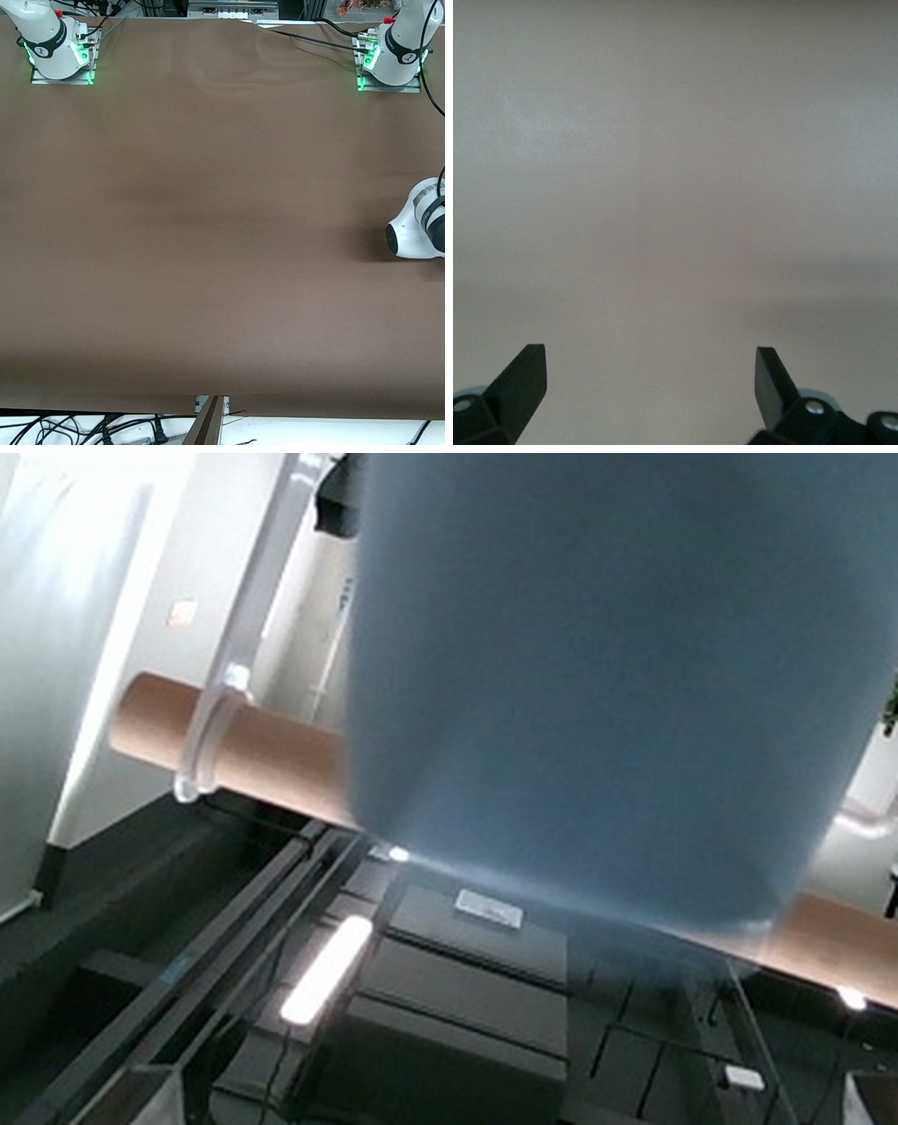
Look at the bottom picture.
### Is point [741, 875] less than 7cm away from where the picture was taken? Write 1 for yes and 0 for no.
0

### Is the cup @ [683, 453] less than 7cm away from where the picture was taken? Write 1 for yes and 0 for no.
0

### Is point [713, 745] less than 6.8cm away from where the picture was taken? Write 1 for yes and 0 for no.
0

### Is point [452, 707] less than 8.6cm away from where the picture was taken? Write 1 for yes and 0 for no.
0

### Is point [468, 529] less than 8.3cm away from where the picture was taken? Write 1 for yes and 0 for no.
0

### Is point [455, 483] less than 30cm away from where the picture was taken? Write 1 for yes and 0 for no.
1

